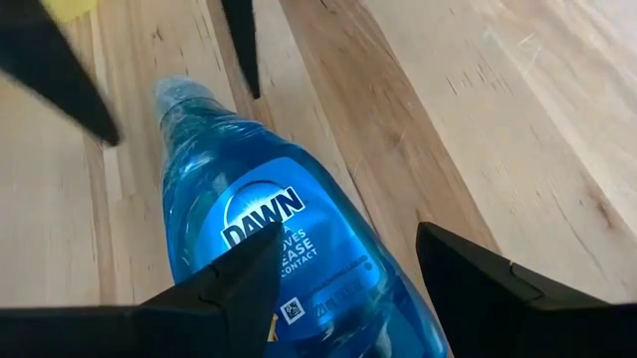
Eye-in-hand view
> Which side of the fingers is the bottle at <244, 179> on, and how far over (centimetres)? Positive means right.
-3.9
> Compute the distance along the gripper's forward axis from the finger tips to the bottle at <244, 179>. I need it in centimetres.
1.2
